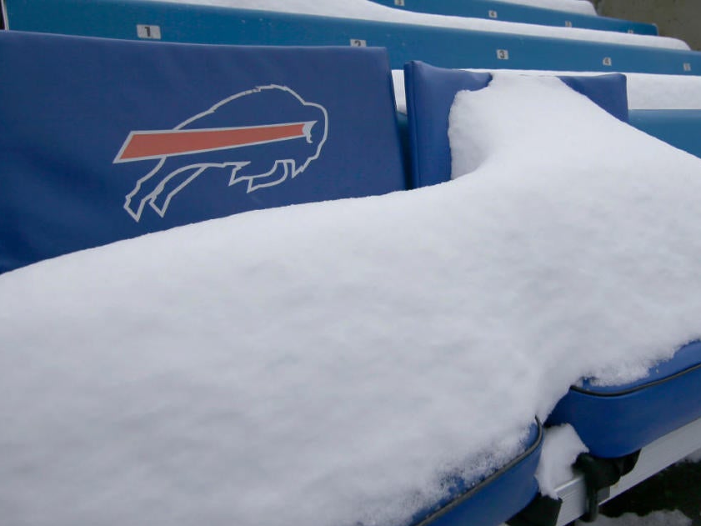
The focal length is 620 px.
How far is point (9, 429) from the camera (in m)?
0.36
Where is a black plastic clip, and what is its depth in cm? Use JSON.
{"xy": [601, 478], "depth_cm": 52.2}
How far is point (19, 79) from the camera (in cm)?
55.8
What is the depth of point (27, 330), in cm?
38.0
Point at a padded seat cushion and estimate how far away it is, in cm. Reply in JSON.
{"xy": [167, 135], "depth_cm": 61.7}
